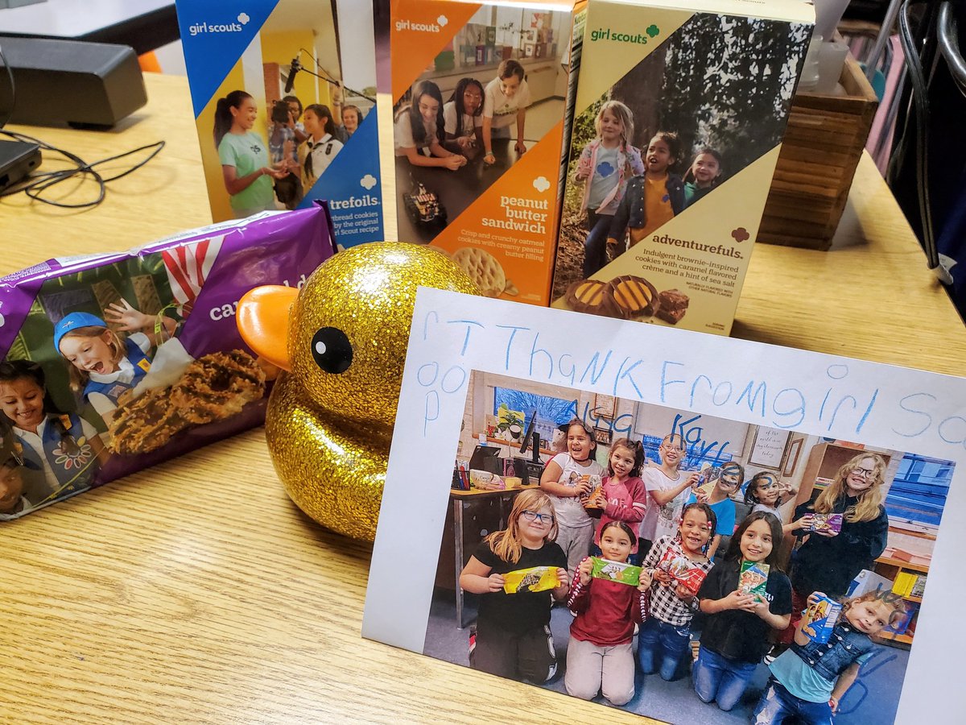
### Give me the range from the camera to the wooden pencil holder at pixel [819, 163]. A rough figure will do.
0.65m.

